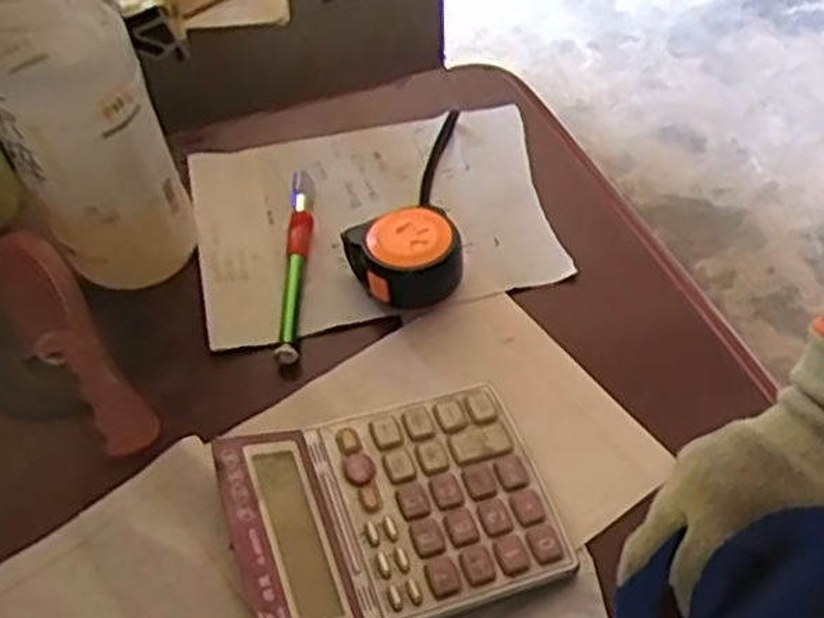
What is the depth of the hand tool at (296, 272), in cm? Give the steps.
Edges: (305, 175), (286, 371)
Real size parallel to the image plane: about 13.3 cm
Apparent size = sqrt((305 - 286)^2 + (371 - 175)^2) = 197 px
Focal length: about 880 px
Distance = focal length * real size / apparent size = 880 * 13.3 / 197 = 59.4 cm
